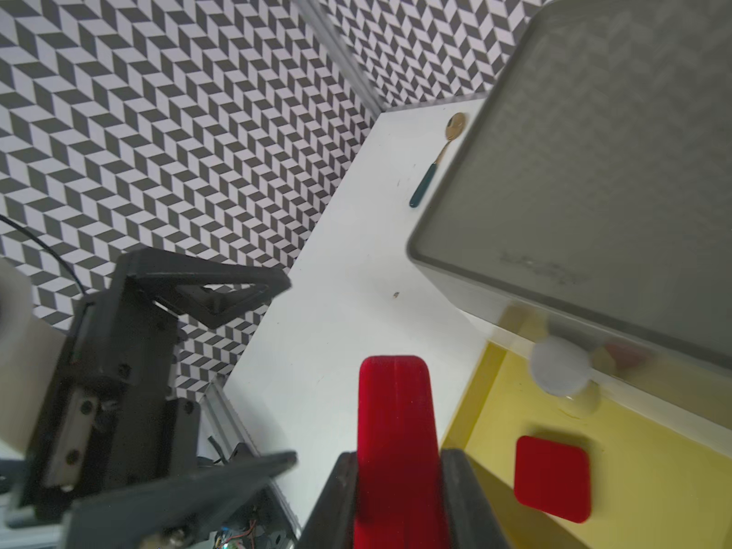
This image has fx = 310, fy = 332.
Q: Which one's nearer, the point at (x=456, y=127) or the point at (x=645, y=127)?
[A] the point at (x=645, y=127) [B] the point at (x=456, y=127)
A: A
Q: How much distance separates the camera from the point at (x=481, y=233)?
[A] 0.091m [B] 0.304m [C] 0.166m
A: C
Q: Let me know the depth of the point at (x=33, y=126).
[A] 0.209m [B] 0.458m
A: B
Q: Range to the point at (x=37, y=131)?
[A] 0.105m [B] 0.220m [C] 0.050m [D] 0.461m
A: D
Q: Going by depth from the camera, is the point at (x=721, y=430) the nearer one relative to the point at (x=524, y=500)?
[A] No [B] Yes
A: B
